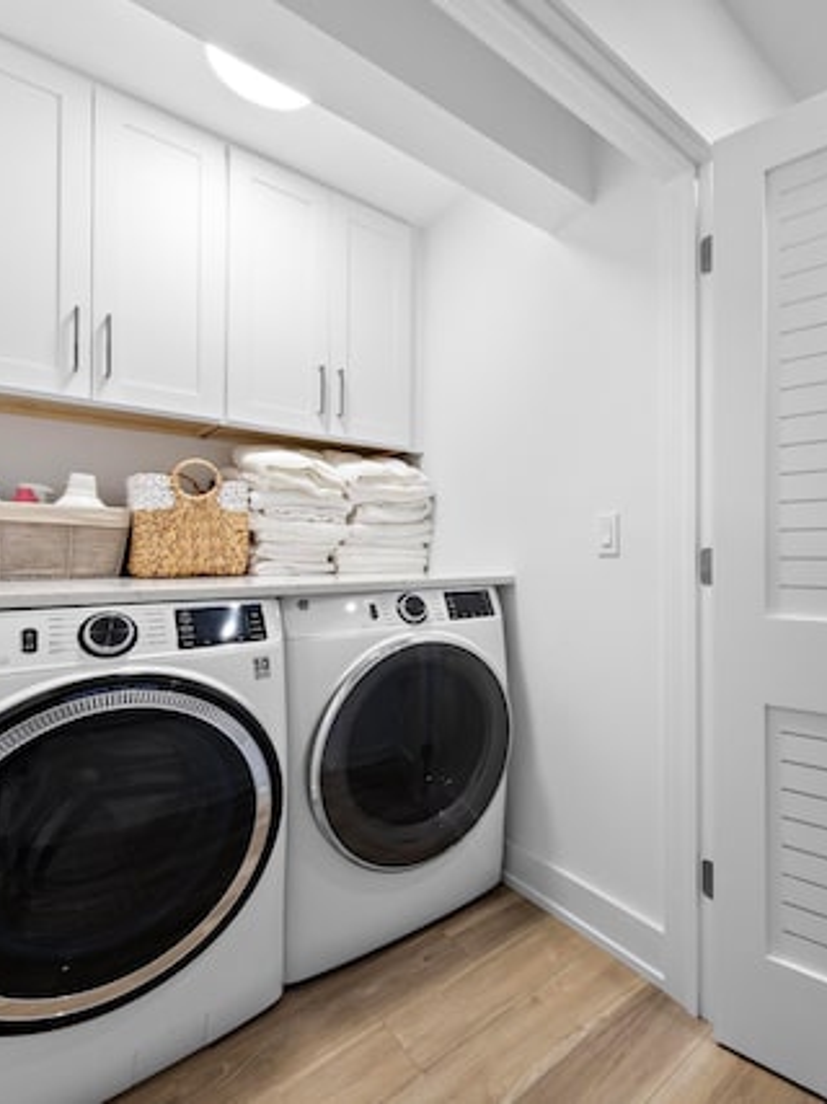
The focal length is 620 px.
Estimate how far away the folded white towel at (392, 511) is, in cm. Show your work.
Opposite edges: (350, 516), (434, 510)
Actual size ≈ 28.4 cm
Size in the image = √((434 - 350)² + (516 - 510)²) = 84 px
Depth = focal length × actual size / size in the image = 620 × 28.4 / 84 = 209.6 cm
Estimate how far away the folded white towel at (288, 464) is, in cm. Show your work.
Opposite edges: (232, 458), (337, 471)
Actual size ≈ 32.2 cm
Size in the image = √((337 - 232)² + (471 - 458)²) = 106 px
Depth = focal length × actual size / size in the image = 620 × 32.2 / 106 = 188.3 cm
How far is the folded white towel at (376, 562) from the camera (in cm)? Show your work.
Opposite edges: (333, 560), (429, 560)
Actual size ≈ 32.0 cm
Size in the image = 429 - 333 = 96 px
Depth = focal length × actual size / size in the image = 620 × 32.0 / 96 = 206.7 cm
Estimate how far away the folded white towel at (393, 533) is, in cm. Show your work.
Opposite edges: (344, 537), (433, 535)
Actual size ≈ 30.1 cm
Size in the image = √((433 - 344)² + (537 - 535)²) = 89 px
Depth = focal length × actual size / size in the image = 620 × 30.1 / 89 = 209.7 cm
